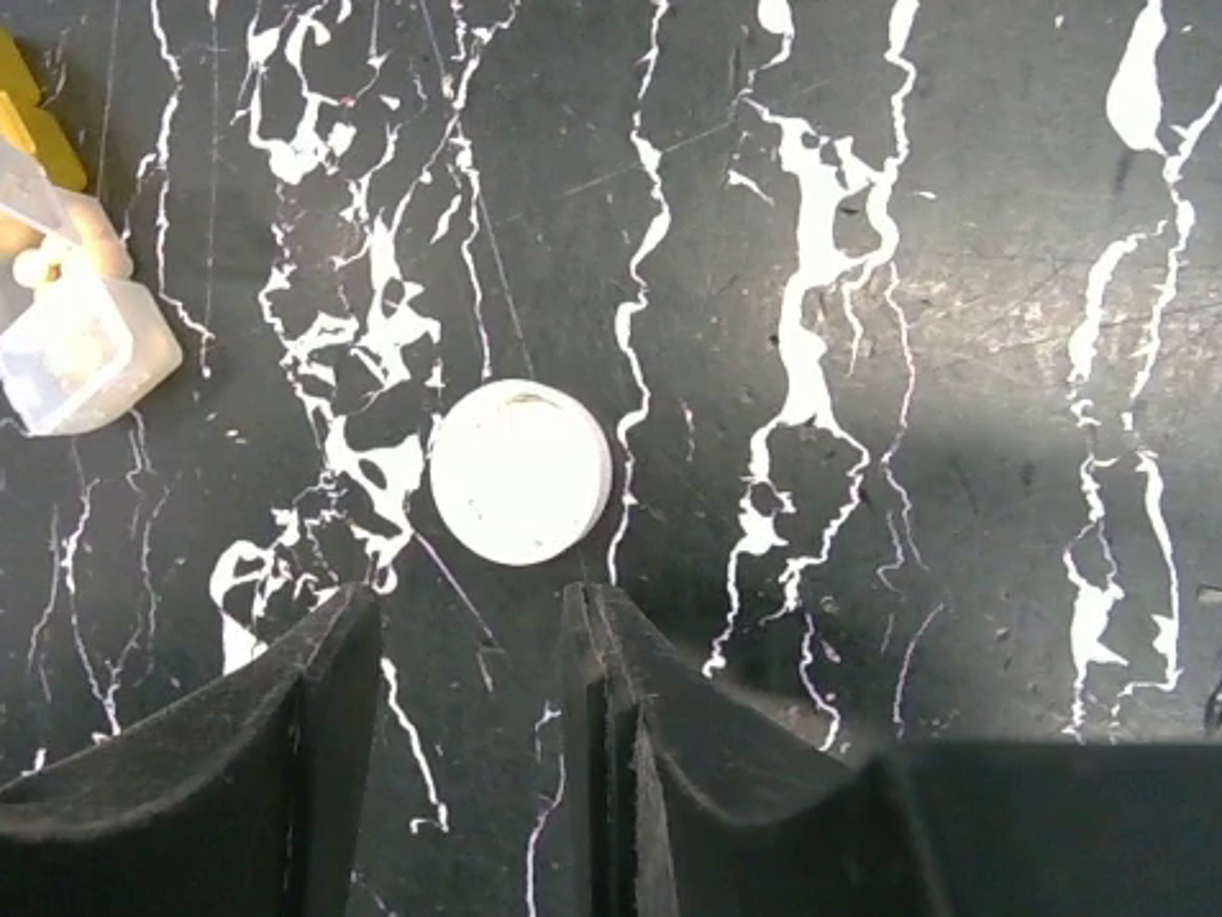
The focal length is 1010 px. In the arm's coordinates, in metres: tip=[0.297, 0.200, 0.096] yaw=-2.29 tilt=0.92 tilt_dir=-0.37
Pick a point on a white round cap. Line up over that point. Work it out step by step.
White round cap: pixel (518, 454)
Spot straight below the gripper: (630, 552)
Gap right in the image: about -0.026 m
Gap up in the image: about 0.022 m
Image right, in the arm's axes = (cos(yaw), sin(yaw)) = (cos(-2.29), sin(-2.29)) = (-0.659, -0.752)
Image up, in the arm's axes = (-sin(yaw), cos(yaw)) = (0.752, -0.659)
Move = gap right * image right + gap up * image up = -0.026 * (-0.659, -0.752) + 0.022 * (0.752, -0.659) = (0.034, 0.005) m
New position = tip + move = (0.297, 0.200) + (0.034, 0.005) = (0.331, 0.205) m
Distance to move = sqrt(0.034^2 + 0.005^2) = 0.034 m
Lined up before moving (within 0.02 m)? 0.034 >= 0.02, so no
